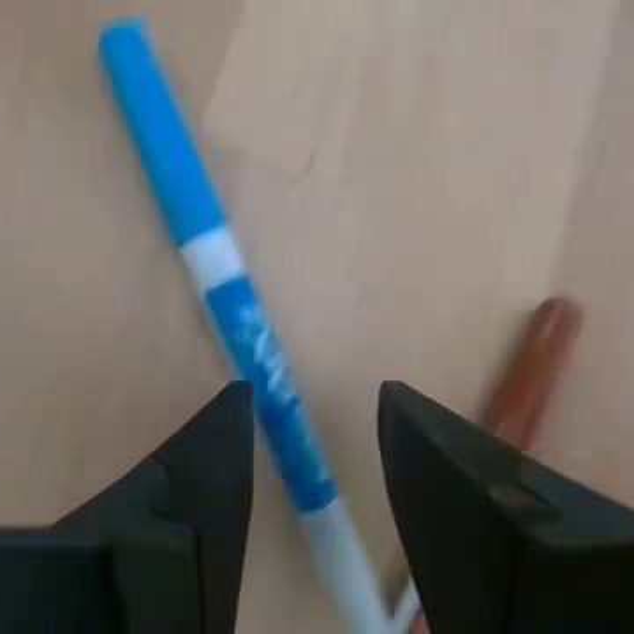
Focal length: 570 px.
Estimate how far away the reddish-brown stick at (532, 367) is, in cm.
14.0
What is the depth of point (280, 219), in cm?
13.0
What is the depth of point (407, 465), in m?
0.09
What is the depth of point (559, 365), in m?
0.14
